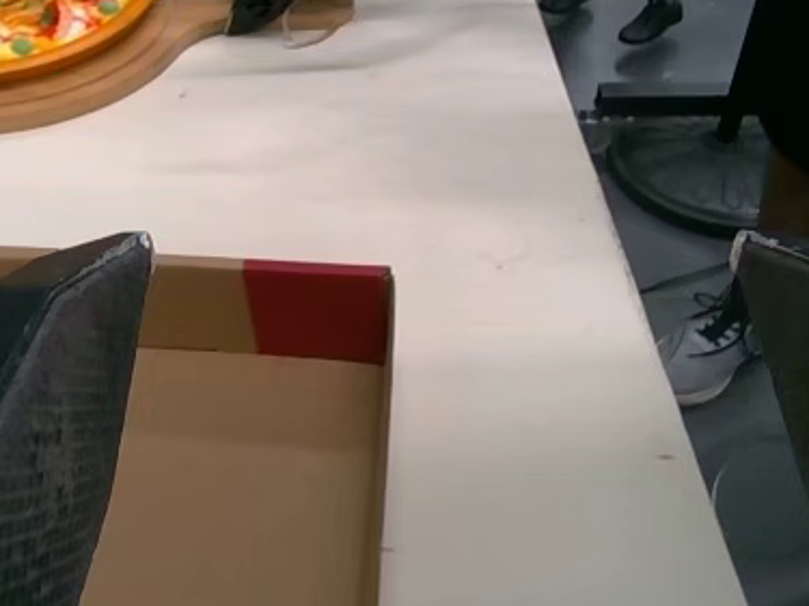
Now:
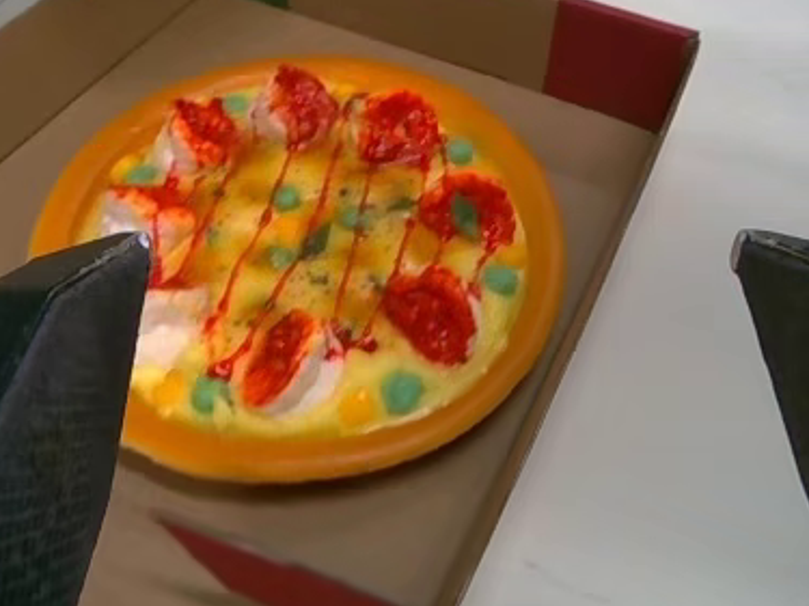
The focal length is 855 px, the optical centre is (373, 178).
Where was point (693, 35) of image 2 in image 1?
[386, 272]
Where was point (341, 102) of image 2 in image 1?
hidden
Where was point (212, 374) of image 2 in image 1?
out of view
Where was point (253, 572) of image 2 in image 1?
out of view
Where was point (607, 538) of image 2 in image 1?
out of view
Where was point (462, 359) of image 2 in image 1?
out of view
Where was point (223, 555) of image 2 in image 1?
out of view
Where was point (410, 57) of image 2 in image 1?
hidden
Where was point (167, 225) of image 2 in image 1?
out of view
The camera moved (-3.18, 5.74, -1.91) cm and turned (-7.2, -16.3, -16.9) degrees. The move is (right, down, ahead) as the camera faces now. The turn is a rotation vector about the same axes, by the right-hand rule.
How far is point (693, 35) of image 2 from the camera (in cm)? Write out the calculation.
Match in image 1: (386, 272)
Lens distortion: small
With the camera's turn undone = (386, 272) rotated by (7.2, 16.3, 16.9) degrees = (619, 203)
Disparity in y = 203 - 35 = 168 px
Pixels from centre = 203 - 178 = 25 px
Depth = (focal length · move down - pixels from centre · move ahead) / disparity = (855 · 5.74 - 25 · (-1.91)) / 168 = (4907.7 - (-47.75)) / 168 = 4955.45 / 168 = 29.5 cm
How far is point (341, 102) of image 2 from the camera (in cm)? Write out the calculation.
Match in image 1: hidden, so can't triangulate
Depth ≈ 31.1 cm
